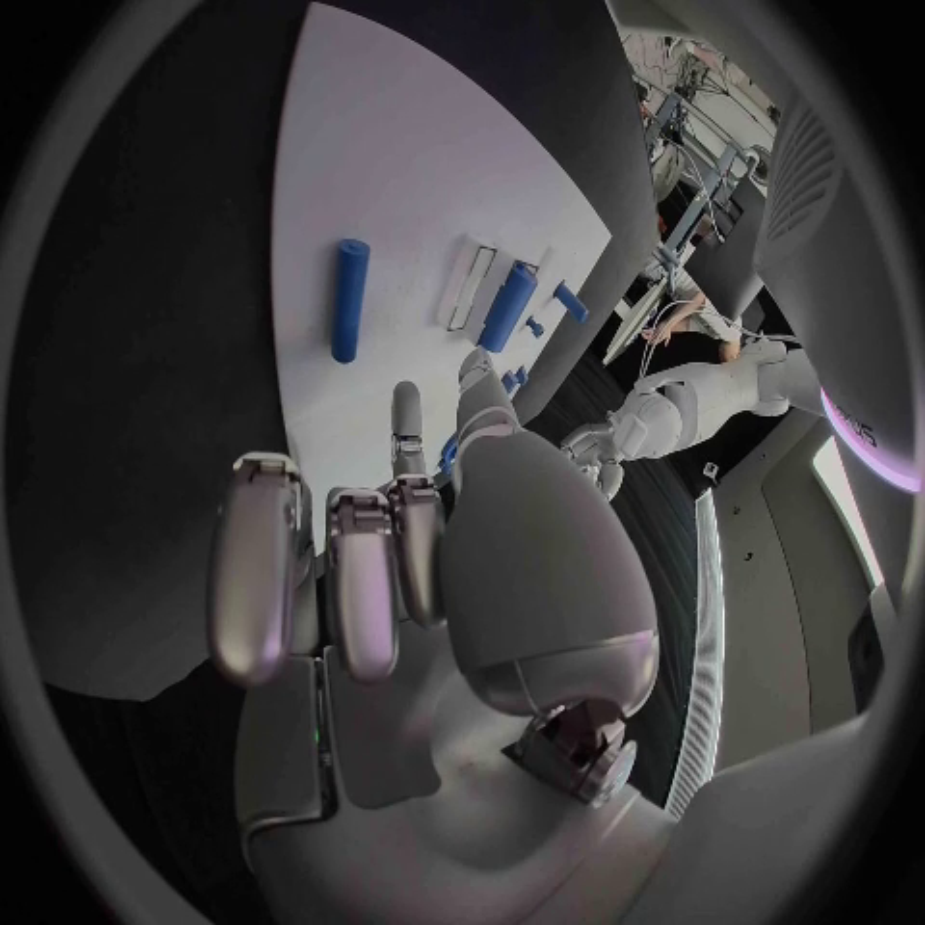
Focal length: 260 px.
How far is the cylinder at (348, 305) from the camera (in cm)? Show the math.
Actual size ≈ 5.0 cm
Edges: (344, 363), (353, 240)
Size in pixels = sqrt((353 - 344)^2 + (363 - 240)^2) = 123 px
Depth = focal length * actual size / size in pixels = 260 * 5.0 / 123 = 10.6 cm
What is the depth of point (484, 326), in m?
0.195
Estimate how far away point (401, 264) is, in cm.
12.4
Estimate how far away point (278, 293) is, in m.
0.087
